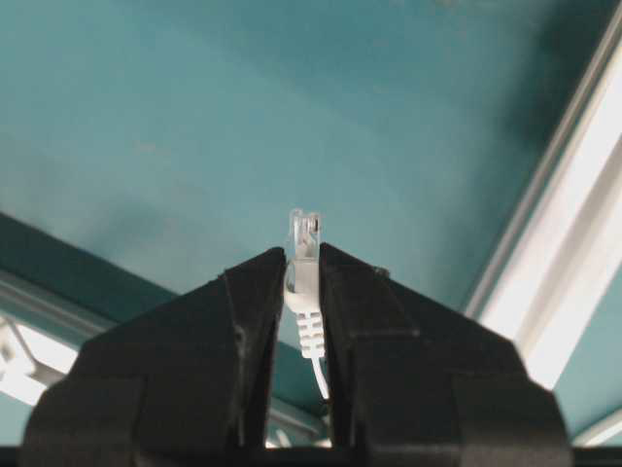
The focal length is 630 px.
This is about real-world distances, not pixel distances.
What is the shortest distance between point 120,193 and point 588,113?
0.16m

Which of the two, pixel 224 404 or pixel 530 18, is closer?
pixel 224 404

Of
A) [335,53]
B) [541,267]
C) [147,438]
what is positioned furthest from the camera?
[335,53]

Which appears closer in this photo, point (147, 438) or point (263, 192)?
point (147, 438)

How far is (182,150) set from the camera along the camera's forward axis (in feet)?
0.76

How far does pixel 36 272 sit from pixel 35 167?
1.65 inches

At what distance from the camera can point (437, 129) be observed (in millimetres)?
219

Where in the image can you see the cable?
(303, 291)

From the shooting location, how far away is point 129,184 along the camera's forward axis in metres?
0.24

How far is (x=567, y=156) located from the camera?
0.20 meters

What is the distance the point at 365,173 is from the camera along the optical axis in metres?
0.23

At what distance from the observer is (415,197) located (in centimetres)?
22.4

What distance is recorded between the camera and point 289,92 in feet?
0.73

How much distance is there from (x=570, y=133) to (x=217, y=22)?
124mm

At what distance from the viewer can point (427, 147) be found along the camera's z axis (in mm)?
220

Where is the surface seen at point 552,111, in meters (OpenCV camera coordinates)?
(0.083, -0.044, 0.212)

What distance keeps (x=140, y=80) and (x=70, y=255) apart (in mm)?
74

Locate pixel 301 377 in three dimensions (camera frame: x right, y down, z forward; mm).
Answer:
(-2, 52, 244)
